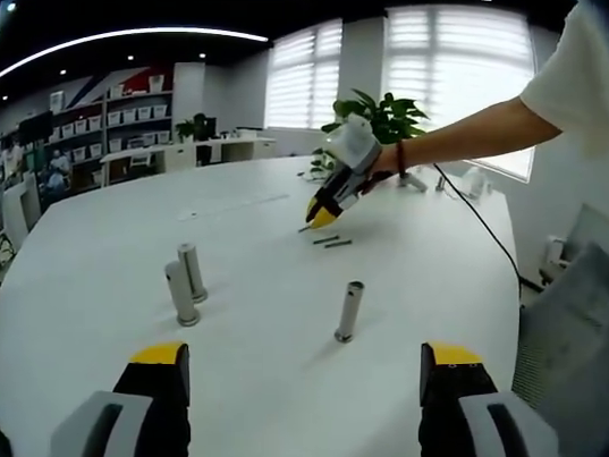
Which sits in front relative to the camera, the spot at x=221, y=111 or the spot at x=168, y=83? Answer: the spot at x=168, y=83
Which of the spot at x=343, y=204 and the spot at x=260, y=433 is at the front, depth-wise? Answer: the spot at x=260, y=433
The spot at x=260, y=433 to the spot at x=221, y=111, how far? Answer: 5.7 m
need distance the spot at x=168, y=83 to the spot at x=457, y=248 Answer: 5.6 m
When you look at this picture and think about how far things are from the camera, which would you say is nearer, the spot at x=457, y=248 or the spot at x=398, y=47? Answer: the spot at x=457, y=248
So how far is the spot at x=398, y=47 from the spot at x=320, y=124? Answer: 1.6 m
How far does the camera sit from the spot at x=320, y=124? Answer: 3.2 m
